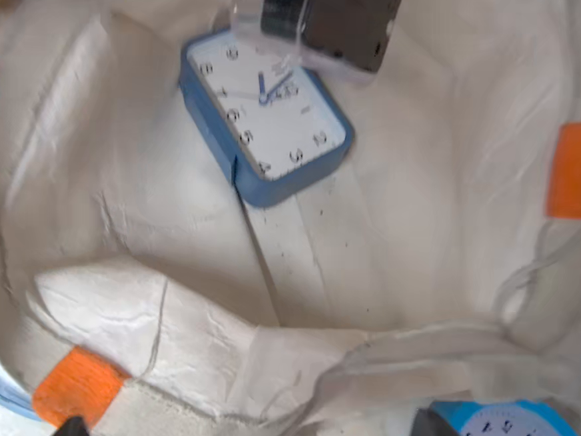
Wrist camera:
Distance of the surface at column 510, row 141 from the lens, in cm? Roughly is fine. Leave out the unit.
Answer:
21
how far away is the surface at column 29, row 327 from the camera in this shot
Use cm. Roughly is fine. Leave out the unit.
Answer:
23
Between the surface at column 29, row 327 and the surface at column 98, row 415, how far is it, in cm? Roughly is fine. Leave out the unit.
Answer:
7
The surface at column 118, row 305 closer than 13 cm to the lens? (Y/N)
Answer:
N
Tell me which of the surface at column 105, row 297 and the surface at column 98, row 415 is more distant from the lens.
Answer:
surface at column 105, row 297
Q: distance between the surface at column 118, row 305 and the surface at column 514, row 100, in cm? Roughly is fine. Leave out the unit.
Answer:
22
What's the camera's distance to the surface at column 514, row 100, in cm? Roughly is fine. Leave out the unit.
Answer:
22
